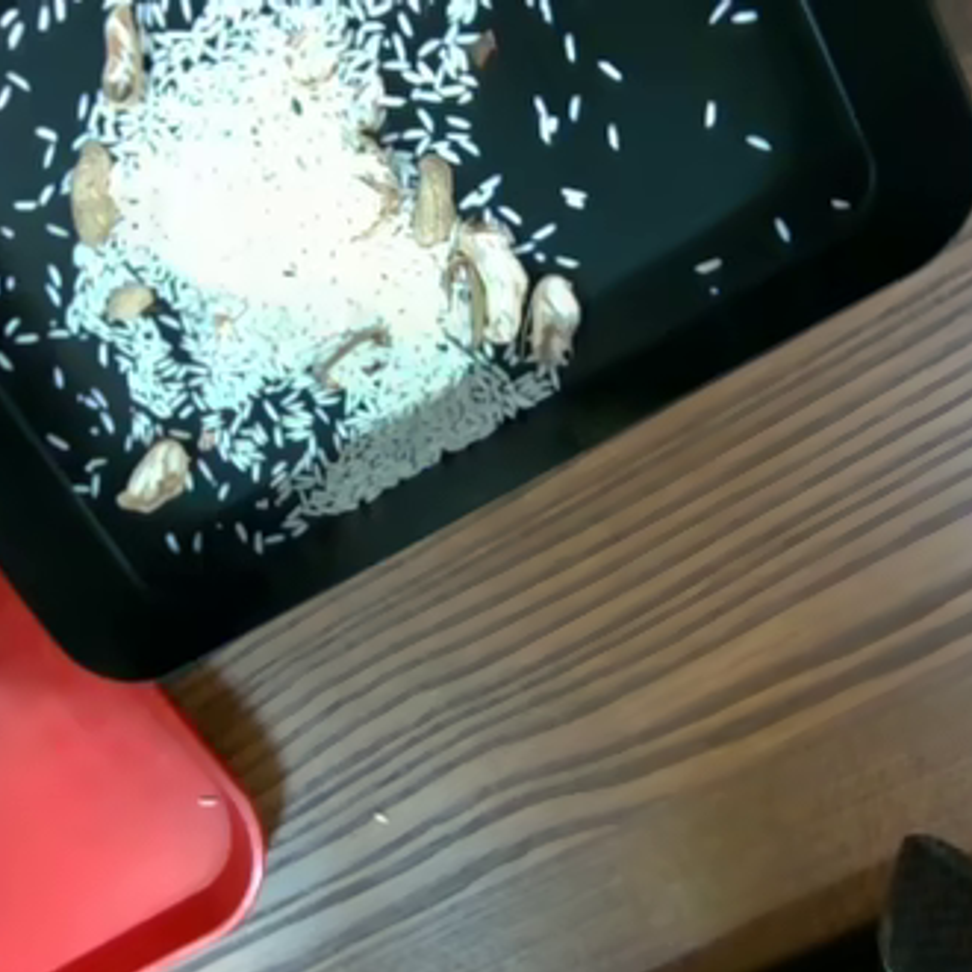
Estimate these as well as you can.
For a straight-on approach to the black tray seen at (820,219), shift the end effector 0.106 m right and 0.040 m up.
The range from the camera to the black tray seen at (820,219) is 0.257 m.
